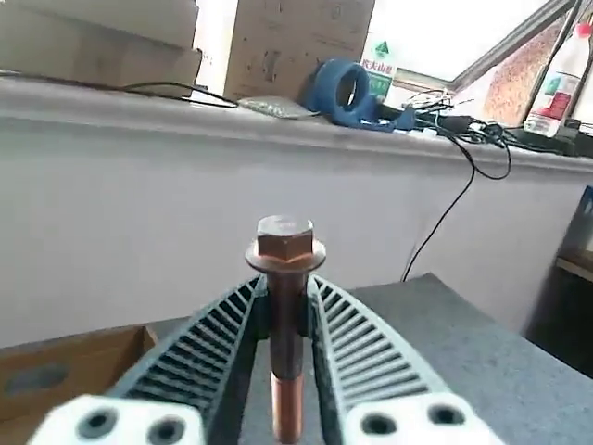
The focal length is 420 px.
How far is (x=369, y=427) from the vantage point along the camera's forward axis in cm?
6.7

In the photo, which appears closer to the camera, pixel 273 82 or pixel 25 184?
pixel 25 184

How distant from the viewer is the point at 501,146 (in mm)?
741

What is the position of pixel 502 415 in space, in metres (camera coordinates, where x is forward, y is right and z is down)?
(0.458, 0.226, 0.211)

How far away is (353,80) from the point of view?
0.559 metres

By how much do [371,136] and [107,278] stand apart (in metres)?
0.356

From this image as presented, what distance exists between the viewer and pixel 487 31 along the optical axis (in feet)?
4.600

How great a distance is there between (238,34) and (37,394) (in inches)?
15.69

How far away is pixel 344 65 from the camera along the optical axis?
531mm

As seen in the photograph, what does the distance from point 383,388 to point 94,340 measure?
338mm

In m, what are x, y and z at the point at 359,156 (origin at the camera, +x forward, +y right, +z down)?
(0.558, 0.084, -0.088)

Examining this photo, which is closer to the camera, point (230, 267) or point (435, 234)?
point (230, 267)

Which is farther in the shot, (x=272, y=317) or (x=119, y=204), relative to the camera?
(x=119, y=204)

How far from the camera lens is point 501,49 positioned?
1.367 m

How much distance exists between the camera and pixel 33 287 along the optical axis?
1.303 feet

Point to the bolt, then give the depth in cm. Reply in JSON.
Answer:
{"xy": [285, 324], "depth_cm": 11.1}

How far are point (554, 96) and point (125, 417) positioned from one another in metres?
1.035

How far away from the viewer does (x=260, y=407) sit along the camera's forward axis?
397mm
